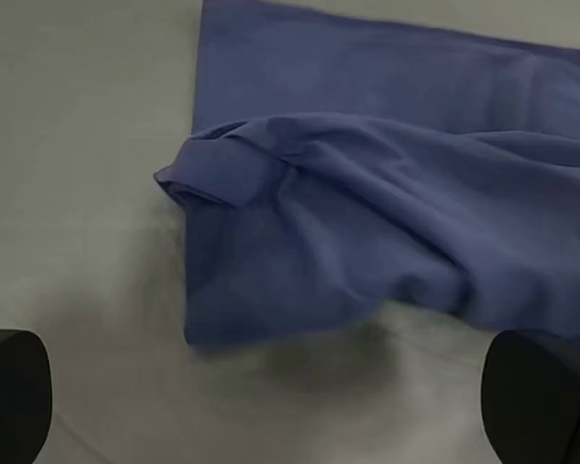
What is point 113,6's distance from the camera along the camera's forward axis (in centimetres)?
29.7

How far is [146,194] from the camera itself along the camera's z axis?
19.4 centimetres

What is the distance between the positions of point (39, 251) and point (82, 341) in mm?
50

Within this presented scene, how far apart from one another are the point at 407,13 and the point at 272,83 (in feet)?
0.674

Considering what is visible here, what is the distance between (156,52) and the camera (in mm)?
263

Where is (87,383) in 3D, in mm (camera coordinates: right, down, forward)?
(-77, 63, 143)

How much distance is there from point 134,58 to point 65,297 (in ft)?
0.593

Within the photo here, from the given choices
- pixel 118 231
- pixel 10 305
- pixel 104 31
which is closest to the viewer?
pixel 10 305

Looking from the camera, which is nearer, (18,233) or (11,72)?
(18,233)

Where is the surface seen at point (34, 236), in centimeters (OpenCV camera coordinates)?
(-12.0, 0.7, 17.0)

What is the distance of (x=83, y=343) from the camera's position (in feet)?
0.495

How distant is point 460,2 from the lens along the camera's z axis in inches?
15.77

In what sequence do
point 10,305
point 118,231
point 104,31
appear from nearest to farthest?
1. point 10,305
2. point 118,231
3. point 104,31

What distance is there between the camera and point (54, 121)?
8.31 inches

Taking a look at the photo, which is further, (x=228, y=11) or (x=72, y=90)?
(x=228, y=11)

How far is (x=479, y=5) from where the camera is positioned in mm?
405

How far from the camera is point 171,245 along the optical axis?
18.2cm

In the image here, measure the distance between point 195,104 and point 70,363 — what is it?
6.38 inches

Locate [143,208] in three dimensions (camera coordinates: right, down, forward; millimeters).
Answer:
(-71, -10, 190)

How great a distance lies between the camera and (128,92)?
234 millimetres

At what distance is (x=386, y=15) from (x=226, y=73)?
0.192 meters

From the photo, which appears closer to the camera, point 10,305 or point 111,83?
point 10,305
